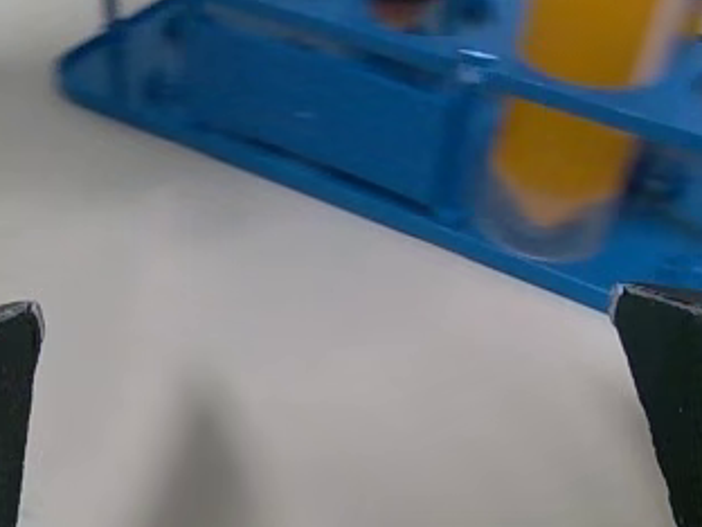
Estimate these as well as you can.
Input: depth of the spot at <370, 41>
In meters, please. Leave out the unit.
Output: 0.183
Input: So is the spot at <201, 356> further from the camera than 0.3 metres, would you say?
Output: no
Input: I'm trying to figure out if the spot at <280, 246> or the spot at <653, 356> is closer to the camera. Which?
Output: spot at <653, 356>
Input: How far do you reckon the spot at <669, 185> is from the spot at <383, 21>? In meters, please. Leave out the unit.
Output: 0.078
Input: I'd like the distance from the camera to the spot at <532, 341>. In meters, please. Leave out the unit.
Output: 0.184
